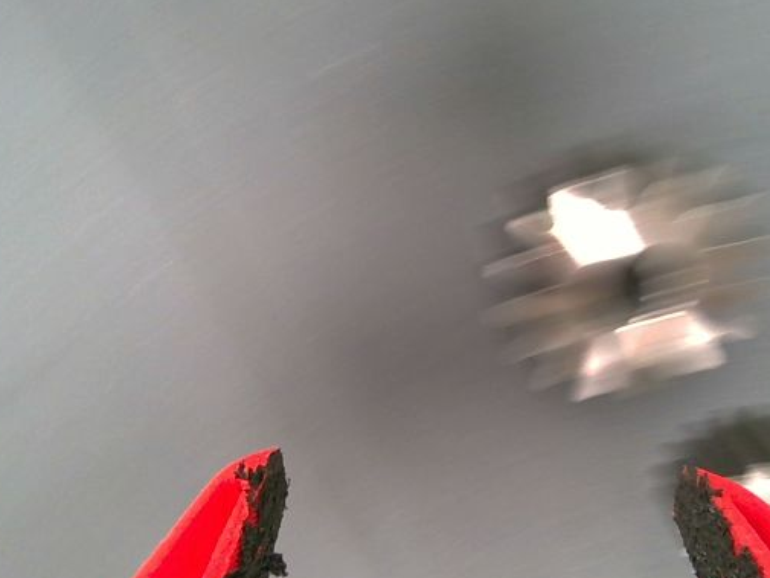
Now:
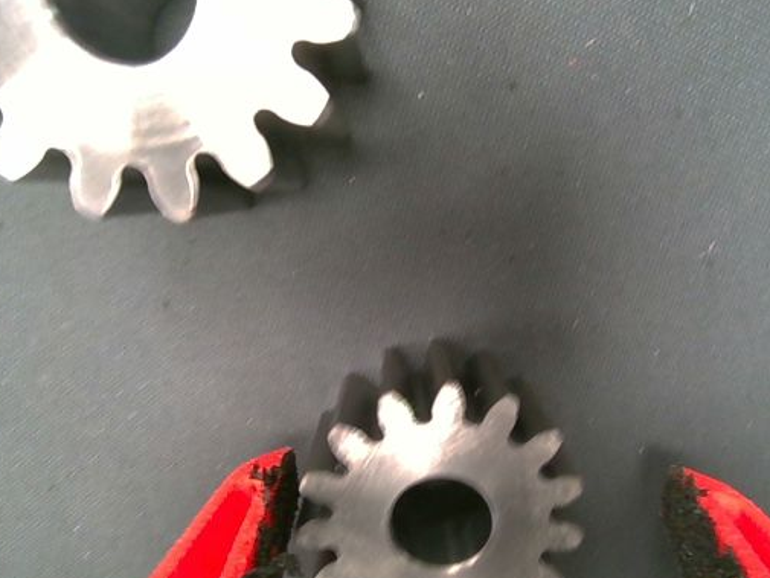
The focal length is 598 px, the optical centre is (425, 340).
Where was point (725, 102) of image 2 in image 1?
out of view
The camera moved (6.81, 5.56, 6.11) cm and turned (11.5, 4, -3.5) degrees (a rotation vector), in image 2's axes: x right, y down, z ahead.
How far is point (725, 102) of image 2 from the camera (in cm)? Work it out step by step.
In image 1: out of view, so can't triangulate
Depth by eye ≈ 9.9 cm
